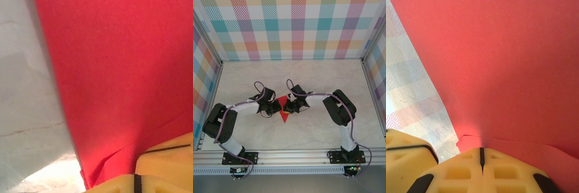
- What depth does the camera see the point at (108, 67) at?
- 4 inches.
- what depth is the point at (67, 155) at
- 4 inches.
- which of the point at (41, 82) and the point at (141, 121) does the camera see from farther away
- The point at (141, 121).
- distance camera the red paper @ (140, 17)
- 4 inches.
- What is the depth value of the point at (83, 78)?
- 4 inches.
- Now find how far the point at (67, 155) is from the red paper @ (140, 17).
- 2 inches.
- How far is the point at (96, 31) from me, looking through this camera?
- 4 inches.
